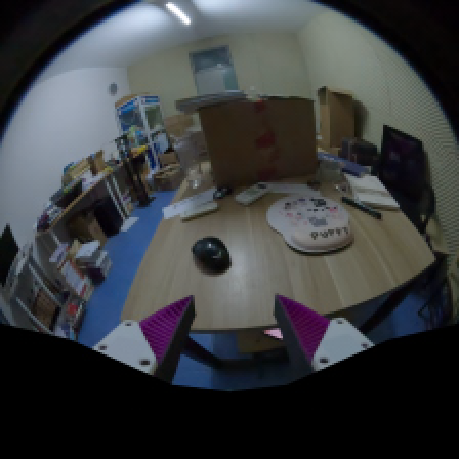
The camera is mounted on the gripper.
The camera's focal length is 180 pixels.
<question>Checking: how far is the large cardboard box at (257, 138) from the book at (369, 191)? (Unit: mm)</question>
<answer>433 millimeters</answer>
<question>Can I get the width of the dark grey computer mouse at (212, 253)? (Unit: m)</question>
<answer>0.059 meters</answer>
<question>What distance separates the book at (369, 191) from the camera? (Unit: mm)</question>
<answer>458 millimeters</answer>
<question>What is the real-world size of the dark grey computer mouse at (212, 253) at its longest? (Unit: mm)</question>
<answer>89 millimeters</answer>
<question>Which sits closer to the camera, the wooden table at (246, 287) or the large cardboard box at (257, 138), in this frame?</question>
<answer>the wooden table</answer>
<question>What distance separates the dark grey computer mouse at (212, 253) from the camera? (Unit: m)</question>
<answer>0.356 meters</answer>
